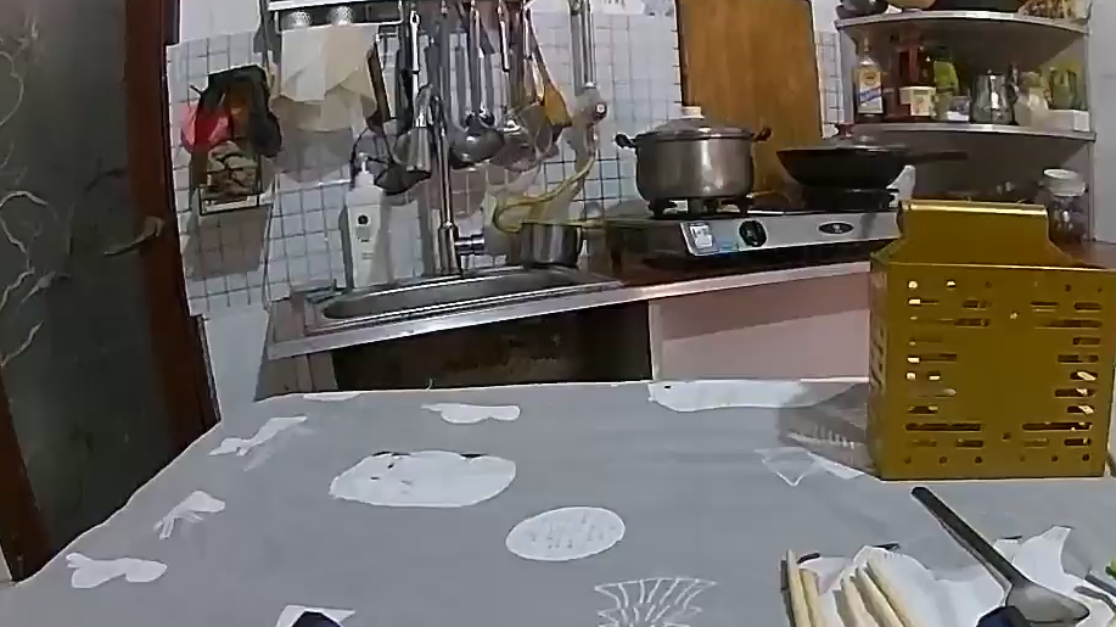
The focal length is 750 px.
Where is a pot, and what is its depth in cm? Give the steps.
Pixel: (695, 161)
Endpoints: (635, 166), (752, 162)
Size in the image = √((752 − 635)² + (166 − 162)²) = 117 px
True size ≈ 23.7 cm
Distance from the camera = focal length × true size ÷ size in the image = 750 × 23.7 ÷ 117 = 151.9 cm
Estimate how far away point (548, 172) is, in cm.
164.7
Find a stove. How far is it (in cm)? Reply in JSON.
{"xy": [766, 231], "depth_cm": 138.6}
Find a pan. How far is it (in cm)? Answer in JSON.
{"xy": [845, 164], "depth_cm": 158.5}
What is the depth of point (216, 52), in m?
1.263
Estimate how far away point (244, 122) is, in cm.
125.7
